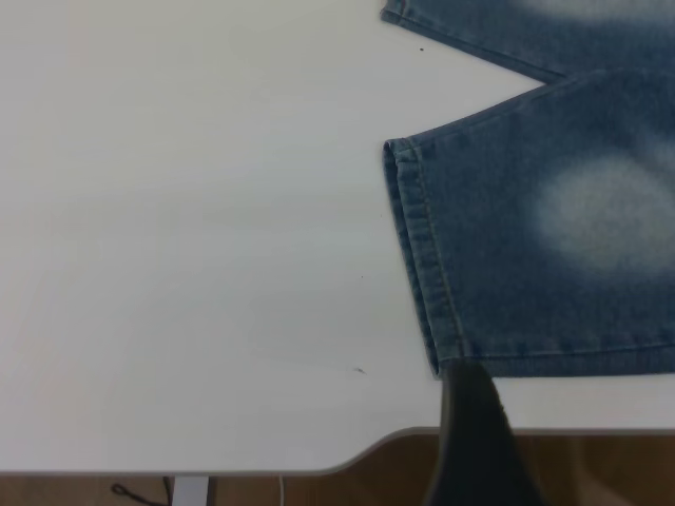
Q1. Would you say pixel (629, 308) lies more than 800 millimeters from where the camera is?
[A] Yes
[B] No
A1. [B]

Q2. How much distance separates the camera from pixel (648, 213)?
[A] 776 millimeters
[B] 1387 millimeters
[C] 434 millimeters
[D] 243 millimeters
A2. [C]

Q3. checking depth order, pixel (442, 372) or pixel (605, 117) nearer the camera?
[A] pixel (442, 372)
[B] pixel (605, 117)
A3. [A]

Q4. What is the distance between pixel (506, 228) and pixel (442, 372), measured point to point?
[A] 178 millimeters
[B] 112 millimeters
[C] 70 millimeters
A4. [B]

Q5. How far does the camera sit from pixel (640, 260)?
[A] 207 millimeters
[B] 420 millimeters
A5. [B]

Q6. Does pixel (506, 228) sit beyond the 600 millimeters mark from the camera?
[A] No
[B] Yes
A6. [A]

